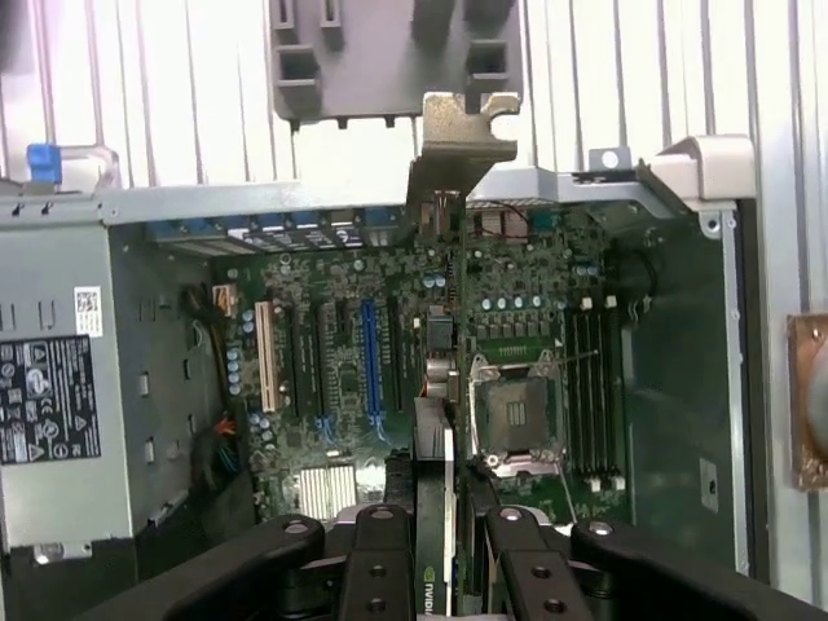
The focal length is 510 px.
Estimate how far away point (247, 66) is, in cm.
42.2
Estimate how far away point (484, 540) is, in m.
0.10
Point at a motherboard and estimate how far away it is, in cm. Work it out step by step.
Position in the image: (334, 335)
Edges: (229, 393), (618, 358)
Size in the image = sqrt((618 - 229)^2 + (393 - 358)^2) = 391 px
Real size ≈ 31.6 cm
Depth = focal length * real size / size in the image = 510 * 31.6 / 391 = 41.2 cm
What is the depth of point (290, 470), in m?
0.41
